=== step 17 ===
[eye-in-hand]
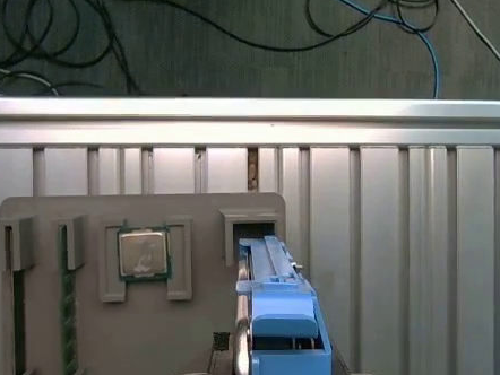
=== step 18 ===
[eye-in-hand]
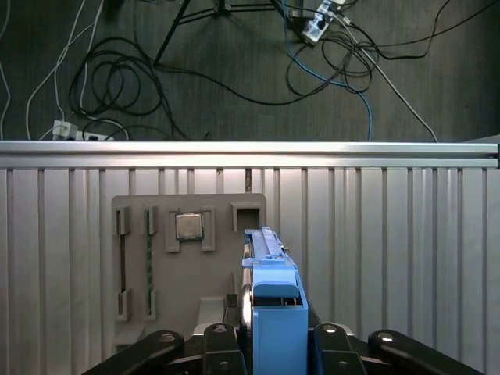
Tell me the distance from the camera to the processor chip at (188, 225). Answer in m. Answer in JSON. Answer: {"answer_m": 0.407}
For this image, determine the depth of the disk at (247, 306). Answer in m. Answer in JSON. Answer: {"answer_m": 0.123}
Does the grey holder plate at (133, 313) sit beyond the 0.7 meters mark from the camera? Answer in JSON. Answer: {"answer": false}
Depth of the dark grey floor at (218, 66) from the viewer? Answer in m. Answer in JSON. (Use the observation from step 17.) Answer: {"answer_m": 1.188}
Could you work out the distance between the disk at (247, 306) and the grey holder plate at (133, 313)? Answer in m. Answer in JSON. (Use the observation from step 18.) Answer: {"answer_m": 0.344}
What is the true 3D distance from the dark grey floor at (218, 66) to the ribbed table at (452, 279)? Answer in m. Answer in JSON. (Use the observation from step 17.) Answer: {"answer_m": 0.952}
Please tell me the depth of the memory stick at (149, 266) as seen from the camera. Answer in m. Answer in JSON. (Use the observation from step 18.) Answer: {"answer_m": 0.408}
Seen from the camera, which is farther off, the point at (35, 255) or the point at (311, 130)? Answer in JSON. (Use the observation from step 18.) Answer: {"answer": "point at (311, 130)"}
